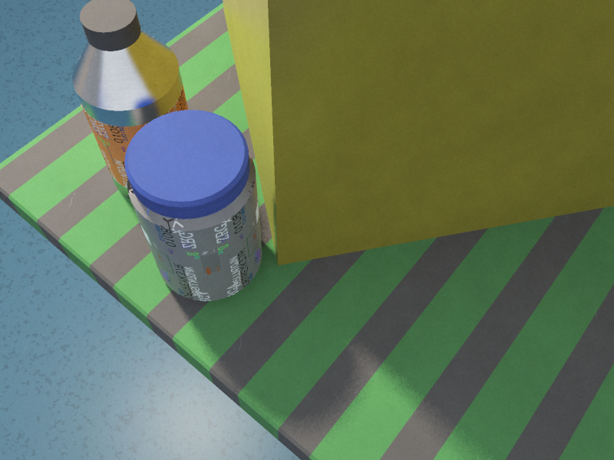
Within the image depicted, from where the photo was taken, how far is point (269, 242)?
0.42 metres

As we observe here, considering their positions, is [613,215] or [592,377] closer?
[592,377]

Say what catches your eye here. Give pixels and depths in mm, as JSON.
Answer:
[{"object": "bottle", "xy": [123, 80], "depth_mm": 344}]

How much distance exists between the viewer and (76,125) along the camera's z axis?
470 mm

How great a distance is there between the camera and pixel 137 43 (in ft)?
1.12

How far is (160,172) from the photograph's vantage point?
1.013 ft

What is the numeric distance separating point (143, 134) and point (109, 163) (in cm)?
9.7

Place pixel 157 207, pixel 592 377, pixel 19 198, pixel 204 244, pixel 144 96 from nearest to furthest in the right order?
pixel 157 207
pixel 204 244
pixel 144 96
pixel 592 377
pixel 19 198

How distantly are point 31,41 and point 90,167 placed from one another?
1325mm

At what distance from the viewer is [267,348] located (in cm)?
38.0

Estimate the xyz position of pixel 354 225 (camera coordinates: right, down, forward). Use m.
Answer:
(0.030, -0.003, 0.386)

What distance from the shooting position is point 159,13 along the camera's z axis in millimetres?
1638

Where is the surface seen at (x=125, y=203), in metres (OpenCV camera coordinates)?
(-0.129, -0.019, 0.433)

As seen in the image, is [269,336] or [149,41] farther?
[269,336]

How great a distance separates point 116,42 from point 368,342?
229 mm

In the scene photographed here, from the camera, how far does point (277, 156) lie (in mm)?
310

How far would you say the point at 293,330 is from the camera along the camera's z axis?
0.39 m

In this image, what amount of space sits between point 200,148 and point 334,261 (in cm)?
13.6
